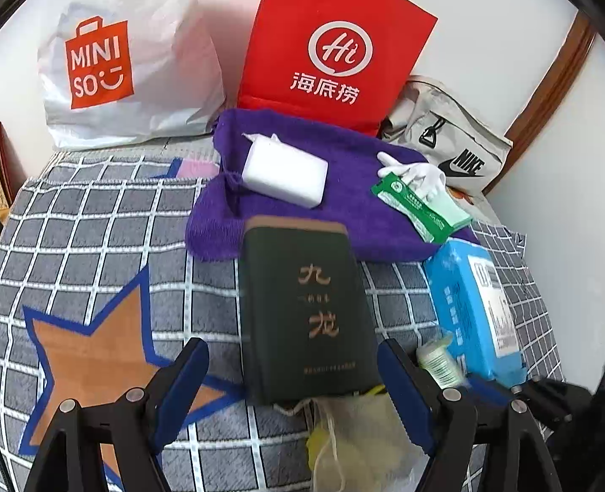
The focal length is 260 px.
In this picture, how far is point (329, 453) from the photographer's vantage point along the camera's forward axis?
12.0cm

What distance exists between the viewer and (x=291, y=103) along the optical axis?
13.05 inches

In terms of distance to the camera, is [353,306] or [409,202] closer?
[353,306]

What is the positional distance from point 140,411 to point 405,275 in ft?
0.909

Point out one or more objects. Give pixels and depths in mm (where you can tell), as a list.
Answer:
- grey pouch [450,149]: 398 mm
- red paper bag [335,59]: 279 mm
- dark green box [305,314]: 142 mm
- white plastic bag [128,64]

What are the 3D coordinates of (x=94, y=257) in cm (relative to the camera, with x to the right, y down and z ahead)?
(-18.0, 0.5, 17.3)

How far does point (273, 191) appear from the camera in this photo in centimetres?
24.7

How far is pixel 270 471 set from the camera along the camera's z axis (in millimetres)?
126

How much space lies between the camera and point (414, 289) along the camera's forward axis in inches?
10.51

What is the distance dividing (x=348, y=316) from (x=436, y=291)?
0.561 feet

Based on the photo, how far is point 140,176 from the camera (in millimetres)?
238

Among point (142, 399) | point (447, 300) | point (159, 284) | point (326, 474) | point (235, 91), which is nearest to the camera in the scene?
point (142, 399)

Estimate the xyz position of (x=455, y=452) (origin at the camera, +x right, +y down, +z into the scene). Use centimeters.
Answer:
(4.1, 5.1, 4.2)

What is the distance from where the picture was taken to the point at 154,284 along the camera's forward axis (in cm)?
17.9

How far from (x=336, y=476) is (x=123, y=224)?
26.3 cm

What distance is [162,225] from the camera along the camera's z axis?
213 millimetres

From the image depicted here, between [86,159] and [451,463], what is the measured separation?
15.19 inches

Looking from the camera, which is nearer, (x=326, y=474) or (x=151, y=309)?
(x=326, y=474)
